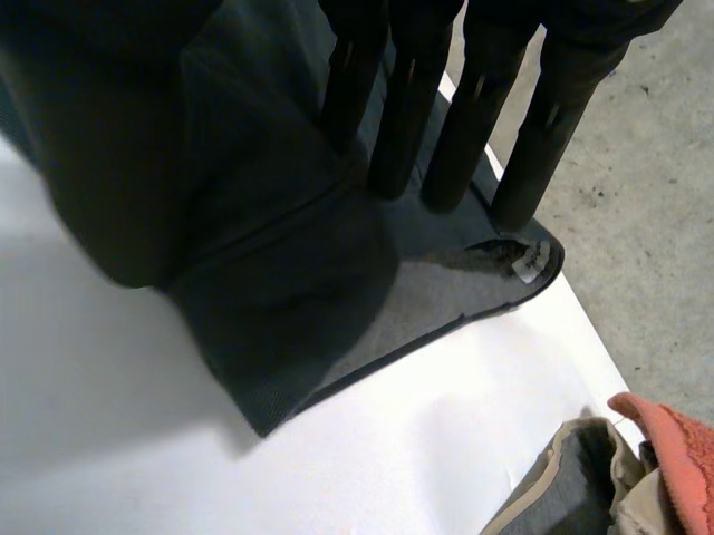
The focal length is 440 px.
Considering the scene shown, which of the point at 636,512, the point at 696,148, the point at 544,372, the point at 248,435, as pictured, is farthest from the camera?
the point at 696,148

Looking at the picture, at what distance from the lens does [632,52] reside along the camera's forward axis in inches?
18.89

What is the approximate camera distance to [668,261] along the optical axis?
463 mm

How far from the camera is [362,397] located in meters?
0.146

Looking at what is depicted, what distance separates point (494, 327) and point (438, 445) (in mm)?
117

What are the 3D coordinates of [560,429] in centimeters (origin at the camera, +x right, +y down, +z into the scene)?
(11.6, 9.3, 24.5)

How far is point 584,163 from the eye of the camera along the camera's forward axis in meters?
0.512

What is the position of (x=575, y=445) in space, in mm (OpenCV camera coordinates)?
(120, 98, 235)

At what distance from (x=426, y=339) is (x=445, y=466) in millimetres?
52

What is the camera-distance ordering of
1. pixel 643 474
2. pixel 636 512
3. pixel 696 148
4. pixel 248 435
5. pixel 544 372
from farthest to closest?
pixel 696 148 > pixel 544 372 > pixel 643 474 > pixel 636 512 > pixel 248 435

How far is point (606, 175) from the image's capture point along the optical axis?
0.498 metres

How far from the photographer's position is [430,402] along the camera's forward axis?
0.564ft

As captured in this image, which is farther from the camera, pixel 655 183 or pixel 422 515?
pixel 655 183

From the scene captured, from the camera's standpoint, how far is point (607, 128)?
0.496 meters

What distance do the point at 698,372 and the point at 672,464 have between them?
1.120 ft

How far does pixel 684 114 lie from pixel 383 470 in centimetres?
51.1

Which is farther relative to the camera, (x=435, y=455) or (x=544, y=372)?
(x=544, y=372)

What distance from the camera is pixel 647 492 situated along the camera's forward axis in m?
0.168

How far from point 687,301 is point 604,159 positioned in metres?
0.176

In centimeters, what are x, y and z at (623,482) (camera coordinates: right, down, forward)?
(12.1, 9.8, 19.5)

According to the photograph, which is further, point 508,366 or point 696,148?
point 696,148

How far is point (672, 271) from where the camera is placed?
1.515 ft

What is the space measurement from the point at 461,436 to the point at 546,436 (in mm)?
85
